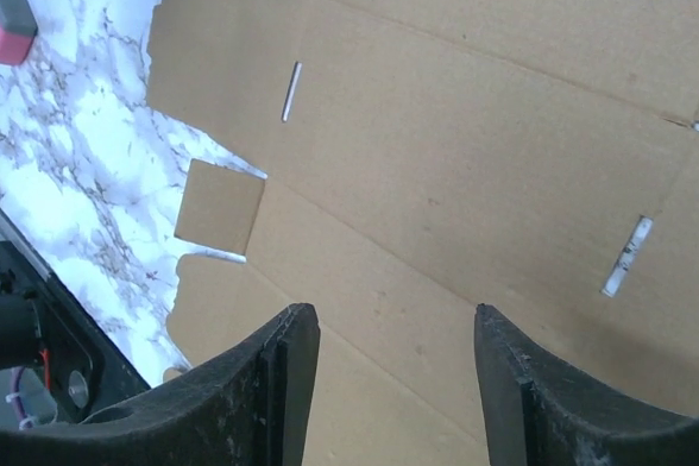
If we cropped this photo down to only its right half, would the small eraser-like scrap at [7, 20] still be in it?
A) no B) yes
A
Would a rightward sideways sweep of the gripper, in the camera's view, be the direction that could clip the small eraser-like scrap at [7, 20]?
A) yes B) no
B
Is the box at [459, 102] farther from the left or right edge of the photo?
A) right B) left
B
